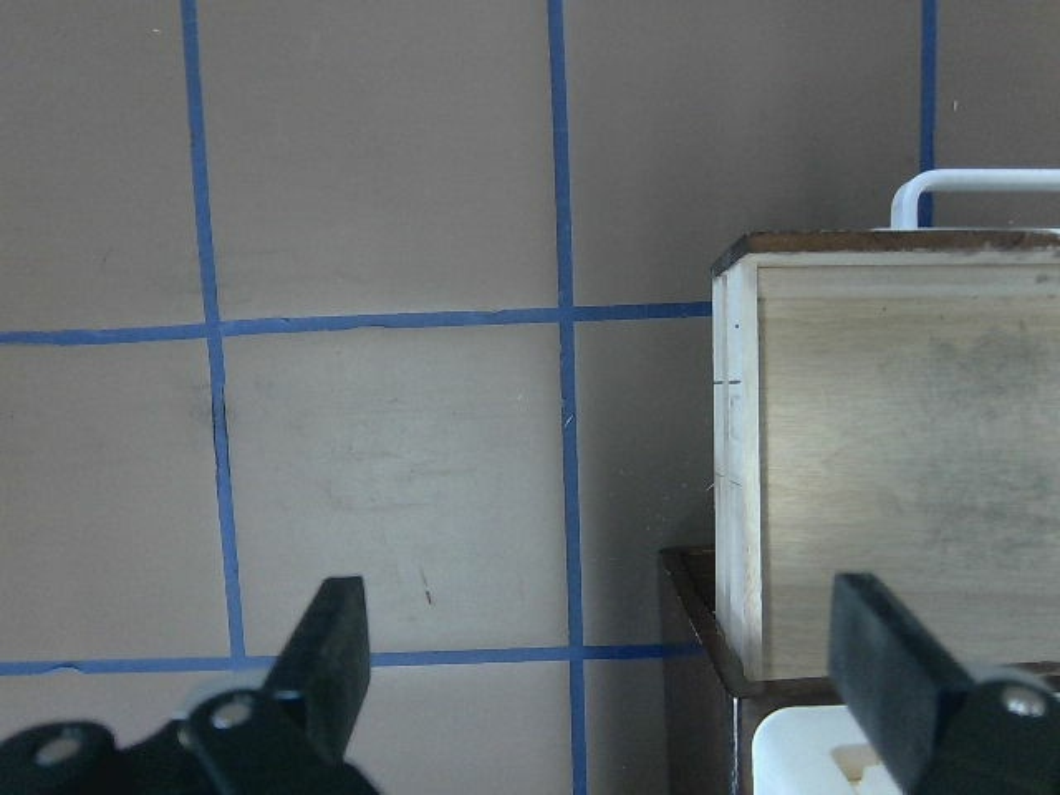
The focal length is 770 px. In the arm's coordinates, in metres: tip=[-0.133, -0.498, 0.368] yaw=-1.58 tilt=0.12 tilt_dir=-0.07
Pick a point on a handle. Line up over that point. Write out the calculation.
Handle: at (963, 181)
Going straight down, the gripper lands at: (569, 404)
Offset right in the picture ≈ 0.188 m
Offset up in the picture ≈ 0.119 m
Picture right, in the arm's axes = (cos(yaw), sin(yaw)) = (cos(-1.58), sin(-1.58)) = (-0.009, -1.000)
Picture up, in the arm's axes = (-sin(yaw), cos(yaw)) = (1.000, -0.009)
Move = offset right × picture right + offset up × picture up = 0.188 × (-0.009, -1.000) + 0.119 × (1.000, -0.009) = (0.117, -0.189) m
Goal = tip + move = (-0.133, -0.498) + (0.117, -0.189) = (-0.016, -0.687) m
Distance to move = √(0.117² + (-0.189)²) = 0.222 m
Lined up before the move (within 0.02 m)? 0.222 ≥ 0.02, so no
